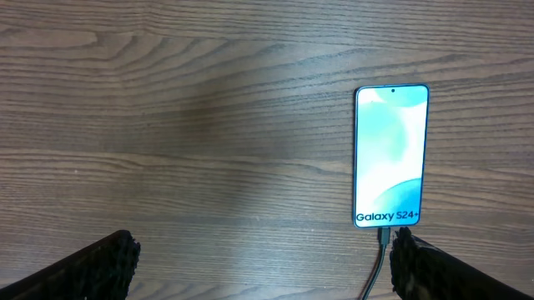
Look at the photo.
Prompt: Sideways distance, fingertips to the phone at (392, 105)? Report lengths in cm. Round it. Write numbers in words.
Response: Right by thirteen centimetres

